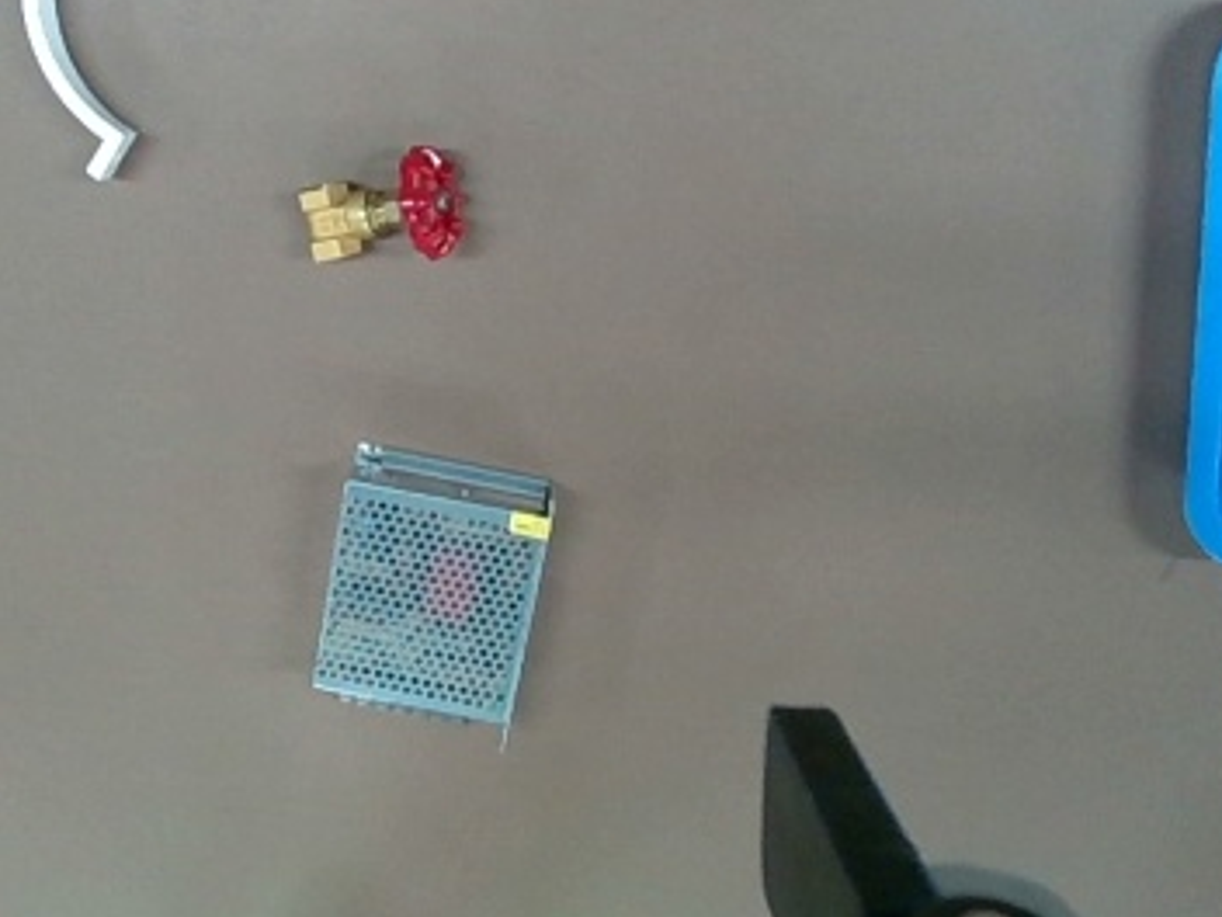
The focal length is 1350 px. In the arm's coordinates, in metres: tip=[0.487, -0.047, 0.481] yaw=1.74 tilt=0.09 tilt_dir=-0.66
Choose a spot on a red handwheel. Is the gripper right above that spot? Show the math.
Red handwheel: pixel (428, 196)
Spot straight below the gripper: (498, 250)
Error right in the picture: about -0.029 m
Error up in the picture: about 0.031 m
Picture right, in the arm's axes = (cos(yaw), sin(yaw)) = (cos(1.74), sin(1.74)) = (-0.168, 0.986)
Picture up, in the arm's axes = (-sin(yaw), cos(yaw)) = (-0.986, -0.168)
Move = error right * picture right + error up * picture up = -0.029 * (-0.168, 0.986) + 0.031 * (-0.986, -0.168) = (-0.026, -0.034) m
Target = tip + move = (0.487, -0.047) + (-0.026, -0.034) = (0.461, -0.081) m
Distance to move = sqrt((-0.026)^2 + (-0.034)^2) = 0.043 m
Lined up (within 0.02 m)? 0.043 >= 0.02, so no
